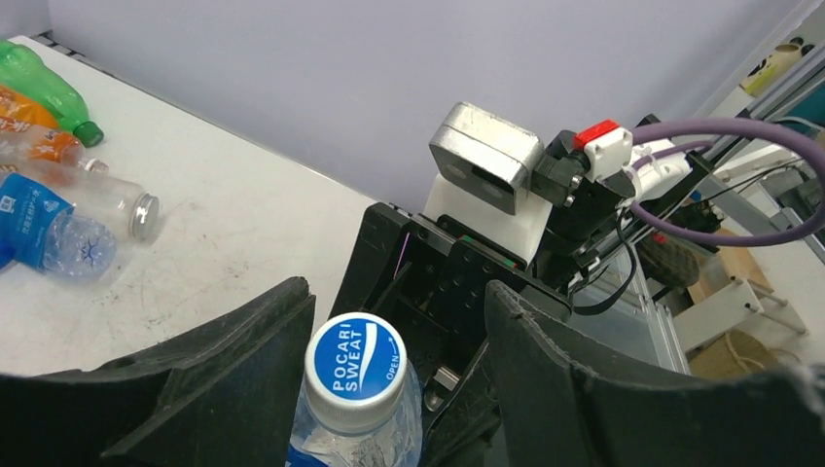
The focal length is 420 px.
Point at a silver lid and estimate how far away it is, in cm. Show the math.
Pixel: (147, 204)
Endpoints: (138, 238), (150, 196)
Span in pixels = sqrt((150 - 138)**2 + (238 - 196)**2) = 44 px
Real span ~ 5.2 cm
Depth = focal length * real span / span in pixels = 420 * 5.2 / 44 = 49.6 cm
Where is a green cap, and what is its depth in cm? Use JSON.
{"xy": [87, 131], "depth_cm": 56.3}
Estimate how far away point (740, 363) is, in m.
1.97
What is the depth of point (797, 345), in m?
2.05
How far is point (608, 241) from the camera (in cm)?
75.0
